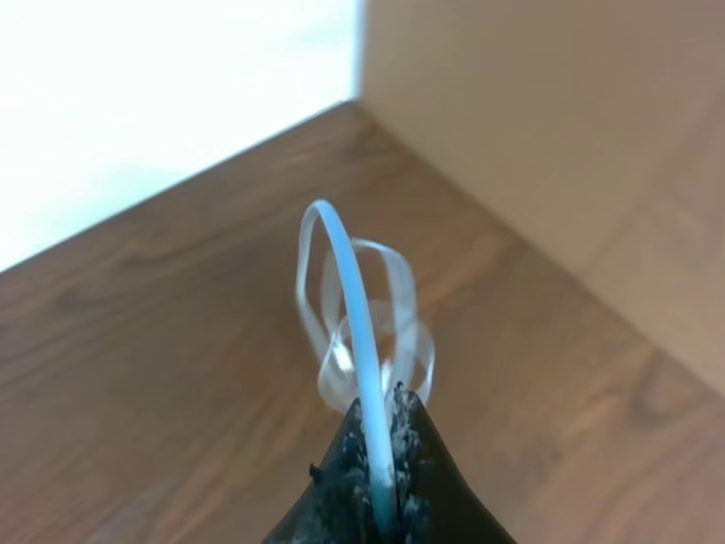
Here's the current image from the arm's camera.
[request] Please report the distance between the lens and the surface at x=391, y=445. Roughly is fine.
[reply] 7 cm
[request] Who is nearer to the camera, the surface at x=325, y=438 or the surface at x=397, y=265?
[reply] The surface at x=325, y=438
[request] What's the distance to the surface at x=600, y=80 from the camera position? Roughly is fine.
[reply] 45 cm
[request] distance camera the surface at x=308, y=416
Roughly is fine.
[reply] 48 cm
[request] how far away is the surface at x=132, y=502 from the camera in this shot
Roughly is fine.
[reply] 42 cm
[request] i need the depth for the surface at x=30, y=49
Roughly is fine.
[reply] 41 cm
